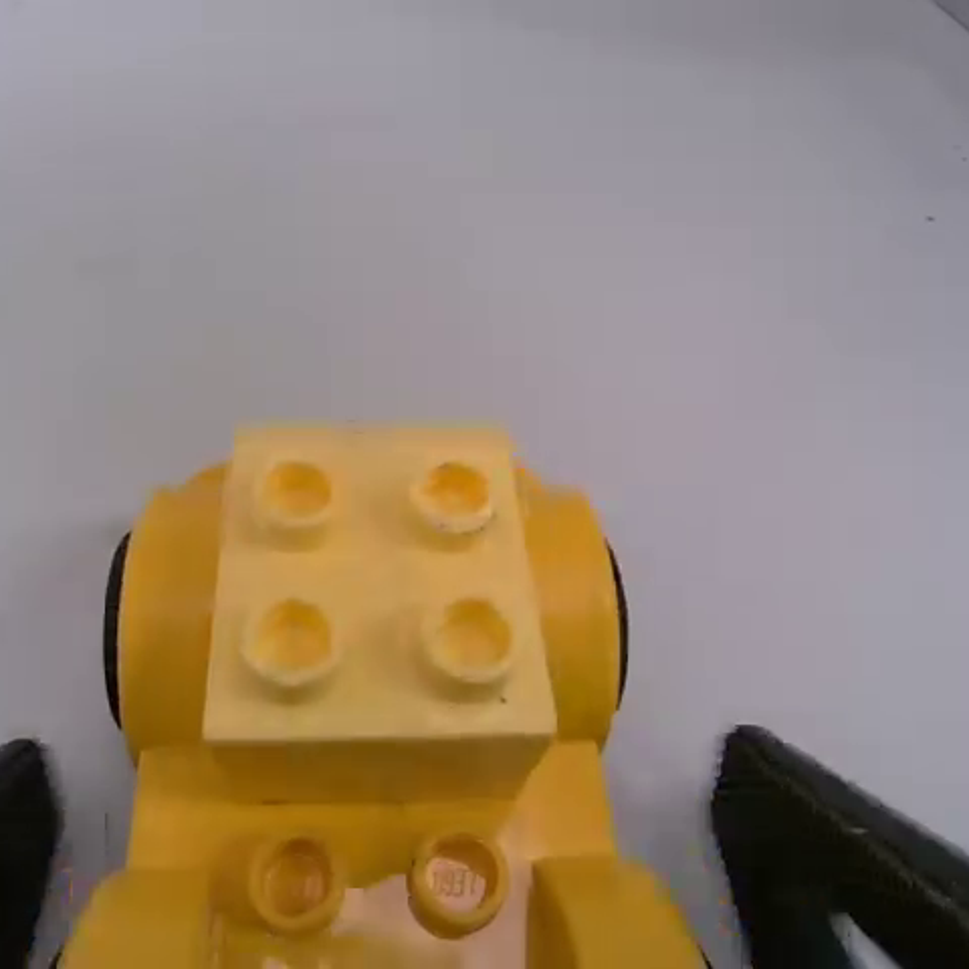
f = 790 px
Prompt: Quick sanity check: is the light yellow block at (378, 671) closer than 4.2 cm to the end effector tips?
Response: yes

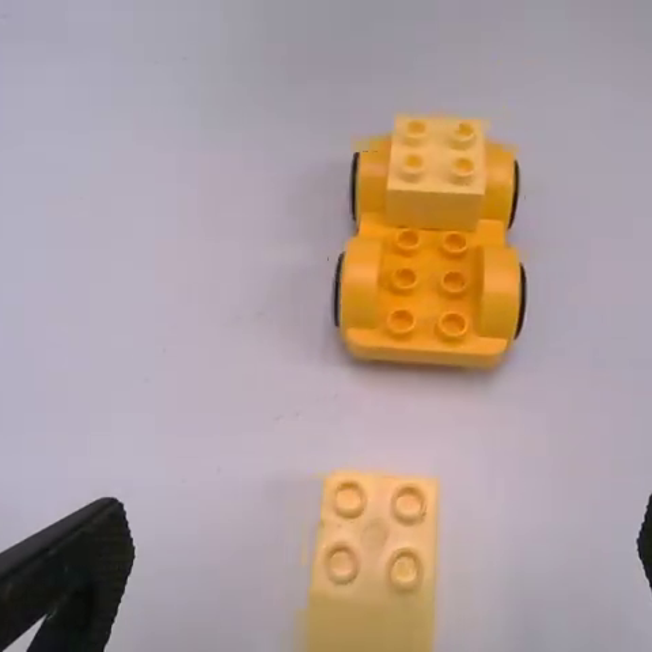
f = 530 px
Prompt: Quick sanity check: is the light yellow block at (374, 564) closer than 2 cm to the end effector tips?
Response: no

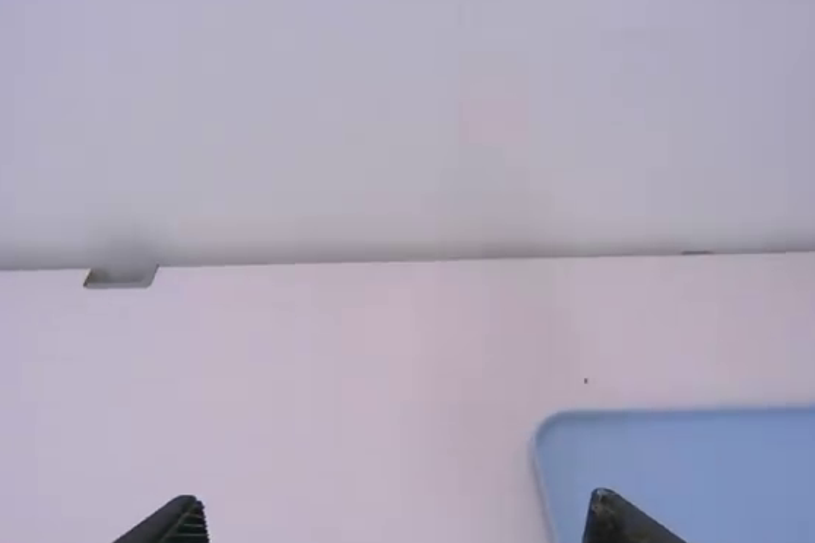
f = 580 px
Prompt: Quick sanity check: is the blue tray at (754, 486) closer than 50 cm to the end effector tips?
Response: yes

